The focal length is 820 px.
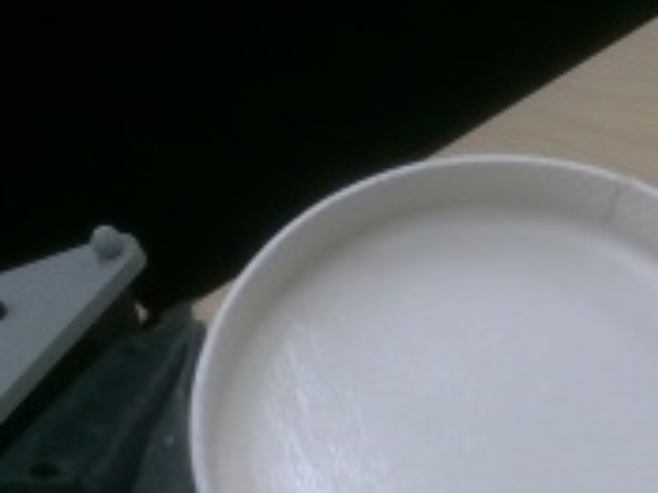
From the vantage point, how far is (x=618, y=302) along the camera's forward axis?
0.269ft

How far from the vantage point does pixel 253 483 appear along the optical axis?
7.3 centimetres

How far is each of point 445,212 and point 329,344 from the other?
0.065 feet

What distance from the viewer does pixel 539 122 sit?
51.3 centimetres

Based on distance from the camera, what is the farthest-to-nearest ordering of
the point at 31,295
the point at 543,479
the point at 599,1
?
1. the point at 599,1
2. the point at 31,295
3. the point at 543,479

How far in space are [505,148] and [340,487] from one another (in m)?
0.45

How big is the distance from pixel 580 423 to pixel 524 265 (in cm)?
1.8

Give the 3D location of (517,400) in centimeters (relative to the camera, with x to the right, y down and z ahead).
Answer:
(1.8, 1.5, 7.7)

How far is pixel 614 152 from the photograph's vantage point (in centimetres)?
45.2

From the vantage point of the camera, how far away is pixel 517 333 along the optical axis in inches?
3.18

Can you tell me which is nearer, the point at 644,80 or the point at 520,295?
the point at 520,295

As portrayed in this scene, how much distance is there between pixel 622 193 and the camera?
0.278ft

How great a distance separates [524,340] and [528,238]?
0.49 inches

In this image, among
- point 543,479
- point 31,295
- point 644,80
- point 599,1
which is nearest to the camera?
point 543,479

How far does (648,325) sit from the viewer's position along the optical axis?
0.08 m

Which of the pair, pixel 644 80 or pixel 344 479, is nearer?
pixel 344 479

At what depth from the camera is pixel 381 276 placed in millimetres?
85

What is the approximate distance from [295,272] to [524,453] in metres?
0.03

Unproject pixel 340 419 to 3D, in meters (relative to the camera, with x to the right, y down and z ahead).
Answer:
(0.001, 0.016, 0.077)

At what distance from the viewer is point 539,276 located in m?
0.08

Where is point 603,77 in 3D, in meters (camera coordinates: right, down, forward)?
(0.179, -0.110, 0.526)

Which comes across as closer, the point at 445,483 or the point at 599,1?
the point at 445,483
